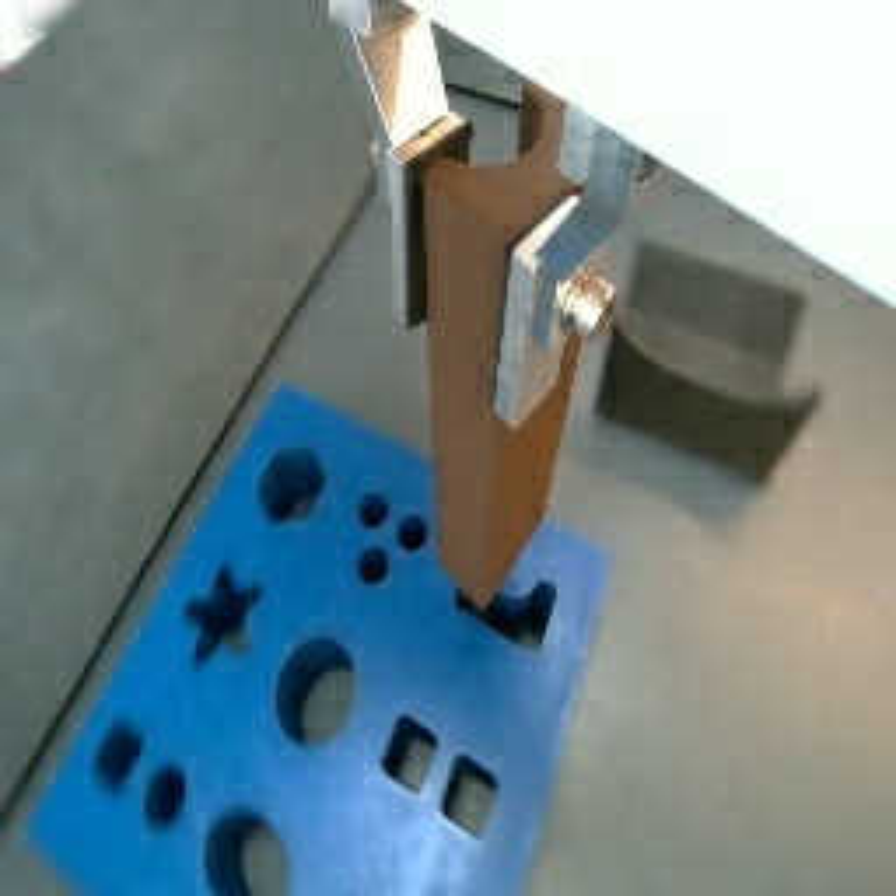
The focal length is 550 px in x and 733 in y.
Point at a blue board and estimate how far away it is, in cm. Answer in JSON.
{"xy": [313, 561], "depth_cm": 31.6}
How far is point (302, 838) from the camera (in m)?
0.26
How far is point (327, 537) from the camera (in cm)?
32.2
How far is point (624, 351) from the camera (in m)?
0.34
